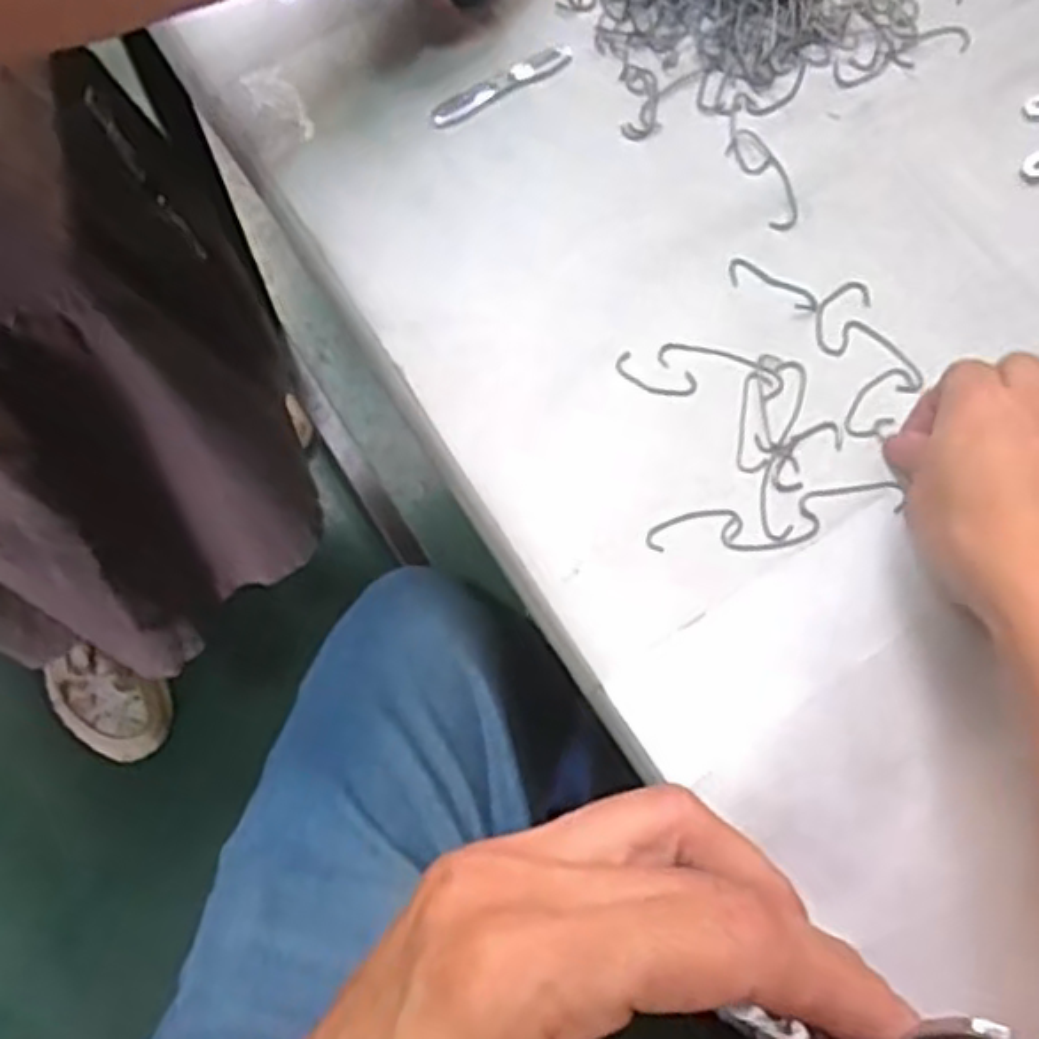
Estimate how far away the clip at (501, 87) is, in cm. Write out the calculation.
Endpoints: (431, 121), (571, 50)
Real size: about 6.9 cm
Size in pixels = sqrt((571 - 431)^2 + (121 - 50)^2) = 157 px
Focal length: about 1080 px
Distance = focal length * real size / size in pixels = 1080 * 6.9 / 157 = 47.5 cm
